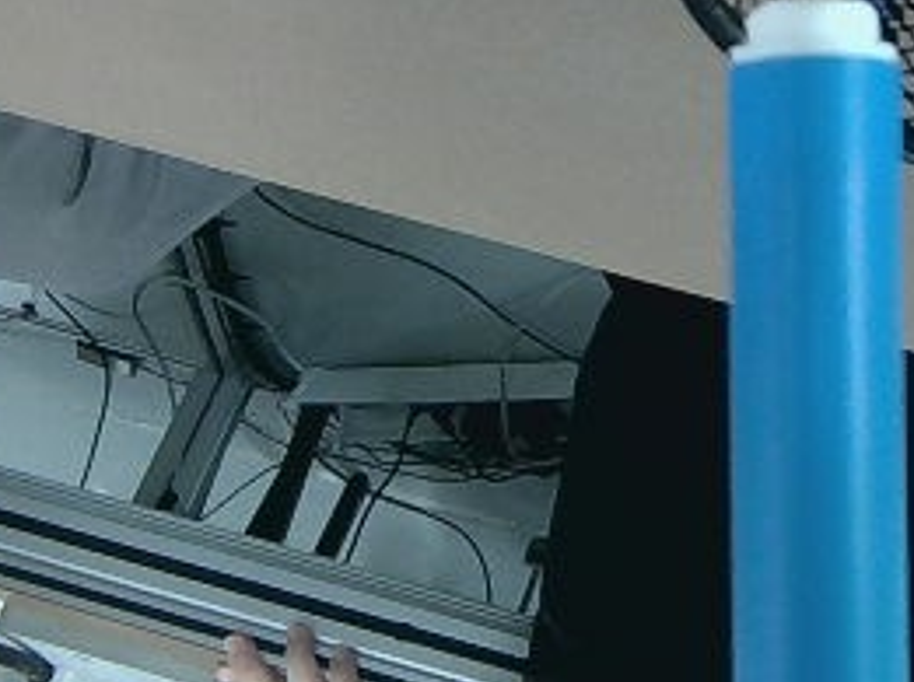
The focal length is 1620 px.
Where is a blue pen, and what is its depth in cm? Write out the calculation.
Pixel: (821, 536)
Opposite edges: (731, 508), (906, 506)
Apparent size = sqrt((906 - 731)^2 + (508 - 506)^2) = 175 px
True size: about 1.3 cm
Distance = focal length * true size / apparent size = 1620 * 1.3 / 175 = 12.0 cm
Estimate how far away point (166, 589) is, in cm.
101.8
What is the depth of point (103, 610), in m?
1.020
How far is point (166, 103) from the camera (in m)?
0.457
